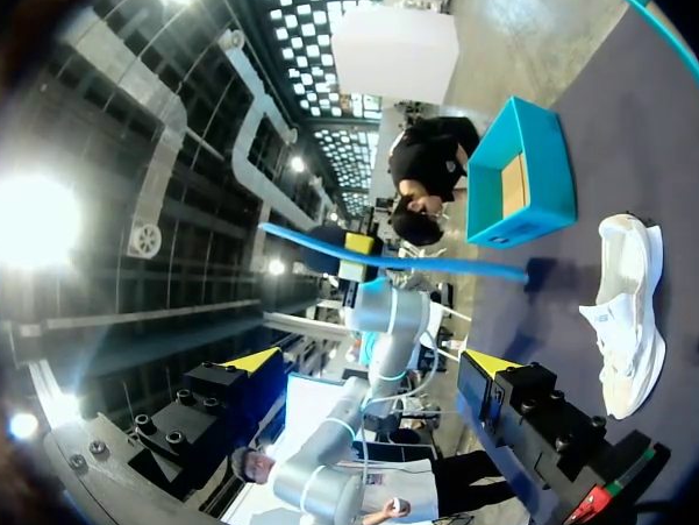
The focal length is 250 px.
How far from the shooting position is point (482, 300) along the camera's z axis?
80.9 cm

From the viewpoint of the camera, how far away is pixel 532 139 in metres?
0.360

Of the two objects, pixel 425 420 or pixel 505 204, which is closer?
pixel 505 204

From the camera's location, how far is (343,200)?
26.144ft

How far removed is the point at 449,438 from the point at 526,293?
297.4cm

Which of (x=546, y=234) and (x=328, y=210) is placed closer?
(x=546, y=234)

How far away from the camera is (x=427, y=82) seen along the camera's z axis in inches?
172.21

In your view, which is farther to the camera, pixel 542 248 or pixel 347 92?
pixel 347 92

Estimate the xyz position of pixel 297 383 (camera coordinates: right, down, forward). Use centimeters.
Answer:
(-48.6, 107.2, 196.5)

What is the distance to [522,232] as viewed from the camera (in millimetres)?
488

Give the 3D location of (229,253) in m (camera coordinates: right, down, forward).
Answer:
(-2.914, -0.226, 5.443)

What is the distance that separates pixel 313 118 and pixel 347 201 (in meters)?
3.063

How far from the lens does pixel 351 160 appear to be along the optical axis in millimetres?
7489

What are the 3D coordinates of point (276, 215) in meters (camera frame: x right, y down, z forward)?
(-2.183, -1.368, 6.950)

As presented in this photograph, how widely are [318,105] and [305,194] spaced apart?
9.940 ft

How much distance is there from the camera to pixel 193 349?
409.6cm

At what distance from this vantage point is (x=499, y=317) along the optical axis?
2.142 feet

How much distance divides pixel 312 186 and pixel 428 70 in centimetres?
530.7

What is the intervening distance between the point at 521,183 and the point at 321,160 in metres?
8.004

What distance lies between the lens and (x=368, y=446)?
245.0cm

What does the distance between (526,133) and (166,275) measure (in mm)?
5085

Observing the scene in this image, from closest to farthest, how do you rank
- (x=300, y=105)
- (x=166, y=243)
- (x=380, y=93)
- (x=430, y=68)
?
(x=166, y=243)
(x=430, y=68)
(x=380, y=93)
(x=300, y=105)

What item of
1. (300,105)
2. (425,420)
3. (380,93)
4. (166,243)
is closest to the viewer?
(425,420)
